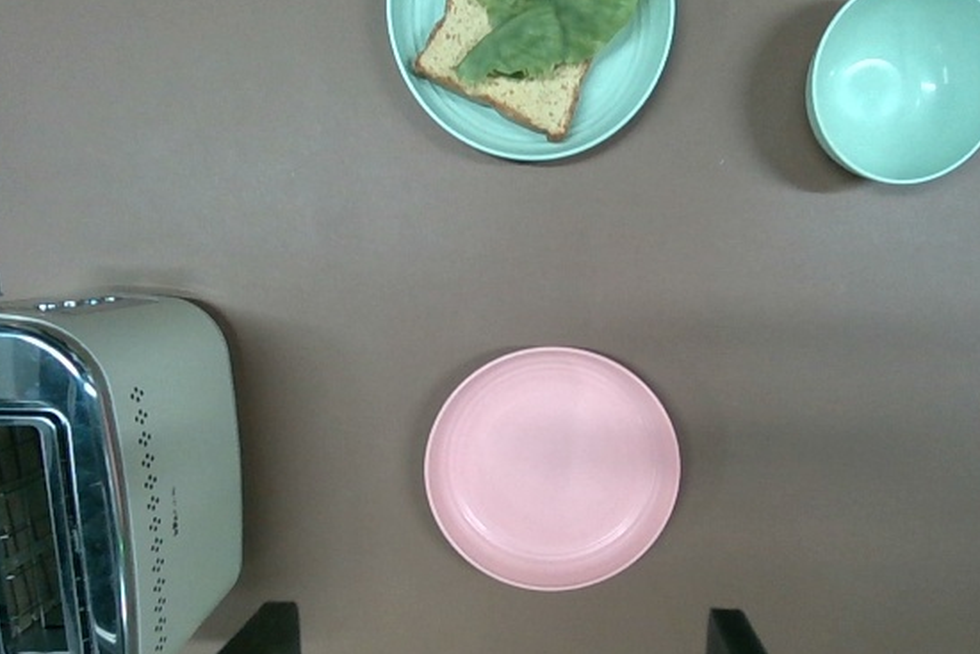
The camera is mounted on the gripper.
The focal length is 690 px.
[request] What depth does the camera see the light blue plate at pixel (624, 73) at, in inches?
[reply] Roughly 19.6 inches.
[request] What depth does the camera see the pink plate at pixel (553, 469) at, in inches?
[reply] Roughly 21.9 inches.
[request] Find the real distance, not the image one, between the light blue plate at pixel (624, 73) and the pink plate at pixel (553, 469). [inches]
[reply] Just about 11.9 inches.
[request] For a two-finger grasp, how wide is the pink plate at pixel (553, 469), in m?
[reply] Probably around 0.200 metres.
